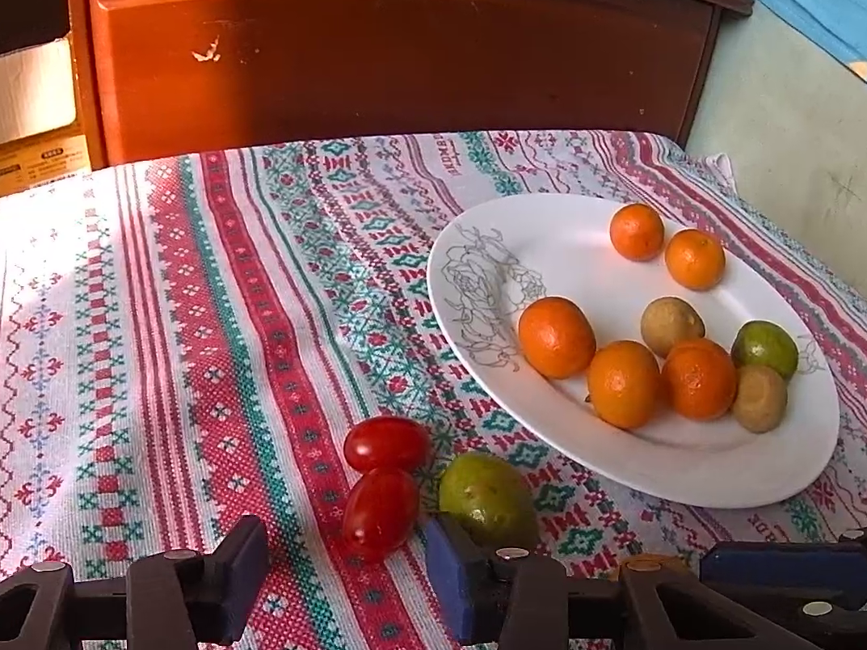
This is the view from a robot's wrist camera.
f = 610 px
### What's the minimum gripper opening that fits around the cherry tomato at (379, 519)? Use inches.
0.8 inches

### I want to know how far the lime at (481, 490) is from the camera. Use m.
0.165 metres

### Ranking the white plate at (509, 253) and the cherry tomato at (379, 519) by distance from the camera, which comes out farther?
the white plate

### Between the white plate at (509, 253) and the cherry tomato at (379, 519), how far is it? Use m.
0.160 metres

